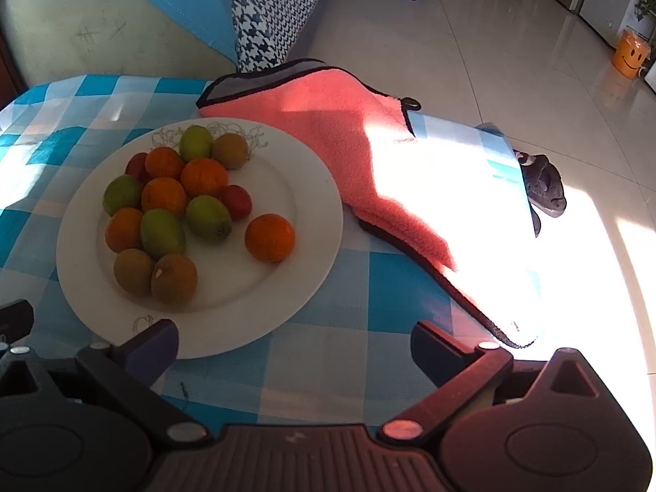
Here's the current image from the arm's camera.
1. Judging by true size rather than image size, which is smaller: the orange located at (270,238) or the white plate located at (242,298)?
[a] the white plate
[b] the orange
[b] the orange
2. Is the dark slipper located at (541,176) supposed to come closer to the camera or go farther from the camera to get to the orange located at (270,238)?
[a] farther
[b] closer
[b] closer
3. Judging by depth from the camera, is the pink towel located at (354,127) closer or farther than the dark slipper?
[a] farther
[b] closer
[b] closer
4. Does the dark slipper need to be pushed right or left to be horizontally centred in the photo?
[a] left
[b] right
[a] left
5. The white plate located at (242,298): which way does the pink towel located at (354,127) have to move to get there, right or left?
[a] left
[b] right
[a] left
6. On screen, must the orange located at (270,238) move down or up to reach the pink towel located at (354,127)?
[a] down
[b] up
[b] up
